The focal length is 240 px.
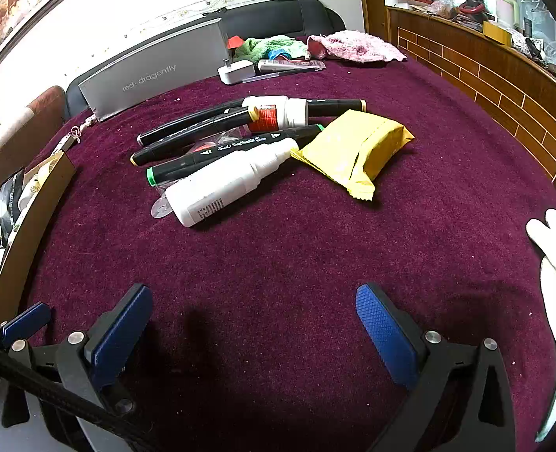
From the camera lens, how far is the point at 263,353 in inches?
4.13

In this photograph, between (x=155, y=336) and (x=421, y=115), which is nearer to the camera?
(x=155, y=336)

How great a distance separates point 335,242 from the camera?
137 millimetres

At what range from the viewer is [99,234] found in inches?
6.62

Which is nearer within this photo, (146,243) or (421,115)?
(146,243)

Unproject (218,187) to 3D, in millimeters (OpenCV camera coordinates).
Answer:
(-36, -24, 144)

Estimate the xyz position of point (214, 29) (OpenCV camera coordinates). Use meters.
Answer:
(-0.089, -0.305, 0.273)

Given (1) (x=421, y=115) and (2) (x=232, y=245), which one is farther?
(1) (x=421, y=115)

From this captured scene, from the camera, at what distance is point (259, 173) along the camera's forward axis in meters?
0.156

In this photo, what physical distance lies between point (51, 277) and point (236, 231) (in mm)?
185

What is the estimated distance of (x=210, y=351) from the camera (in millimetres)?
108

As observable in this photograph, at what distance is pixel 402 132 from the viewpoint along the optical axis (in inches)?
6.14

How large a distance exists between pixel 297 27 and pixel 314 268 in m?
1.446

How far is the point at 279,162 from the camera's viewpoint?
164 millimetres

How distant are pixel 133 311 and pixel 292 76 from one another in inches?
13.25

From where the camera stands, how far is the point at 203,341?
11.1 cm

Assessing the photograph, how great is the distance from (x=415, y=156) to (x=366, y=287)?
0.130 m

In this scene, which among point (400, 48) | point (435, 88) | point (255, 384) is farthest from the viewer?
point (400, 48)

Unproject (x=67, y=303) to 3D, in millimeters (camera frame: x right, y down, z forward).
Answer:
(-163, 64, 129)

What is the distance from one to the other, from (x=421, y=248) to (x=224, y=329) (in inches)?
4.68

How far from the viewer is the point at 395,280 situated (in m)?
0.117

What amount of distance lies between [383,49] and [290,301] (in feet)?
1.321

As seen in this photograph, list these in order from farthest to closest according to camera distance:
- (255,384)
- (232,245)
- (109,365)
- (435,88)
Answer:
(435,88), (232,245), (255,384), (109,365)
